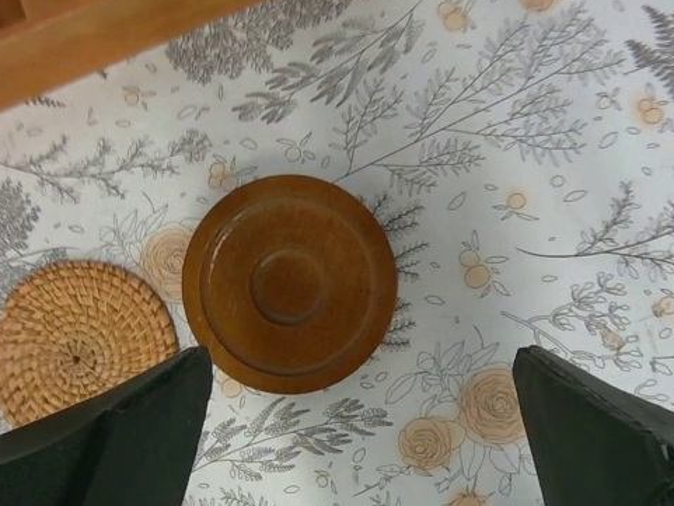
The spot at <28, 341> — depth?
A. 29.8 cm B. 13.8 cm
A
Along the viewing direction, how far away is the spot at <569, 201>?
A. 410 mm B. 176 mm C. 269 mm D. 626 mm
C
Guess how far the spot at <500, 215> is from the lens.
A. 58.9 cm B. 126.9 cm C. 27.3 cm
C
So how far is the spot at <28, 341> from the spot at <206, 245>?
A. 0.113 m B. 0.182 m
A
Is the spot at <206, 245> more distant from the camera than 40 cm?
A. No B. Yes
A
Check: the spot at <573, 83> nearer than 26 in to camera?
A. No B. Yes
B
